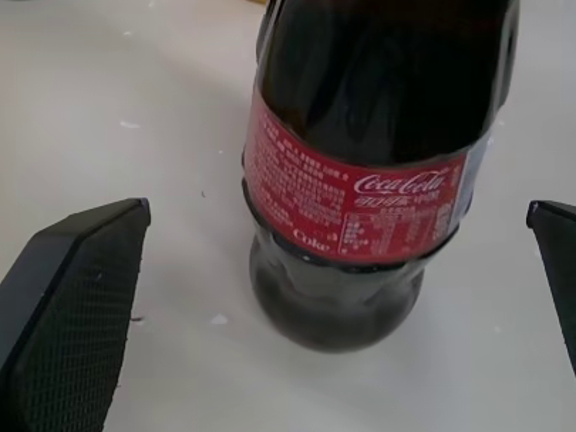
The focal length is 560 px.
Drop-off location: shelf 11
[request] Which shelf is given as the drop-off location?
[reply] Shelf 11
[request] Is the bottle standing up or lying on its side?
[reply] Standing upright
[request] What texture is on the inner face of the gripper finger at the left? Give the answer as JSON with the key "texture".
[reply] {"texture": "fine grid"}
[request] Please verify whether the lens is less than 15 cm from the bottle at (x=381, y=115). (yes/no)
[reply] Yes.
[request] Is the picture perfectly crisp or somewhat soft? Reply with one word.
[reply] Soft
